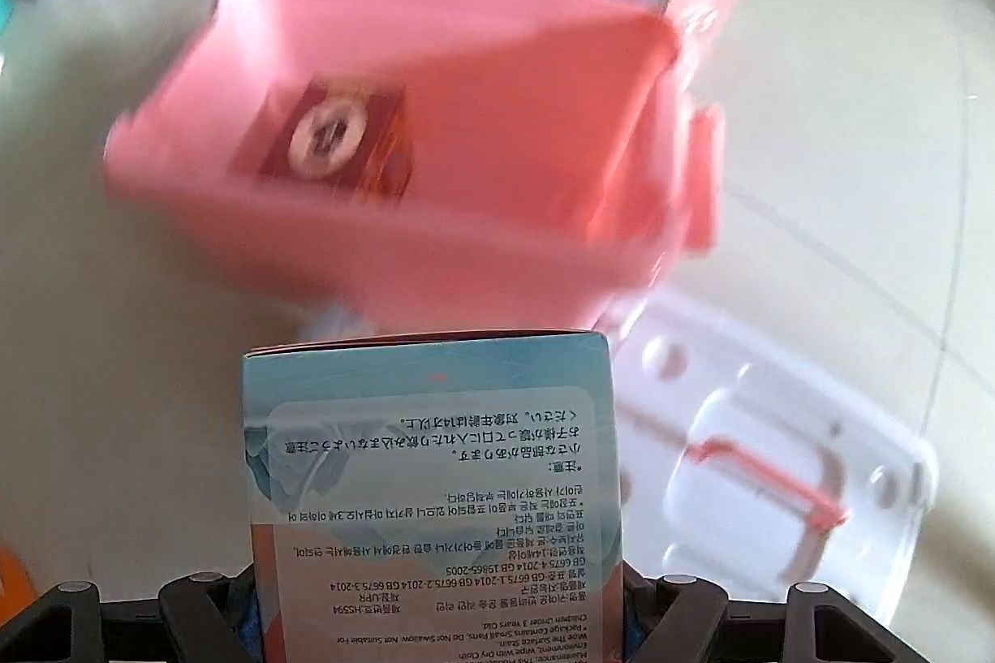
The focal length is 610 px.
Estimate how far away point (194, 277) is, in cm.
39.8
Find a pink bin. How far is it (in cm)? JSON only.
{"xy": [440, 108], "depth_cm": 37.3}
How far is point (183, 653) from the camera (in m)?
0.07
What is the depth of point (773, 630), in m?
0.08
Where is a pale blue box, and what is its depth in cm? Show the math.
Pixel: (433, 488)
Opposite edges: (253, 544), (621, 522)
Size in the image = √((621 - 253)² + (544 - 522)²) = 369 px
Actual size ≈ 6.3 cm
Distance from the camera = focal length × actual size / size in the image = 610 × 6.3 / 369 = 10.4 cm
